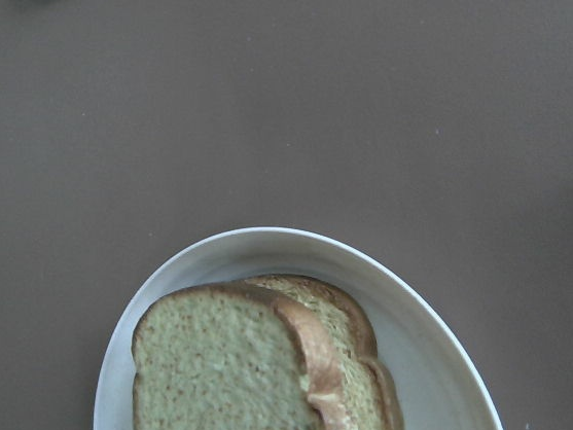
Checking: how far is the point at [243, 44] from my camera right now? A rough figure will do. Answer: about 26 cm
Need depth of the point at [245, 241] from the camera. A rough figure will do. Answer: about 23 cm
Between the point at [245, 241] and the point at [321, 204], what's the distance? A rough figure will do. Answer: about 4 cm
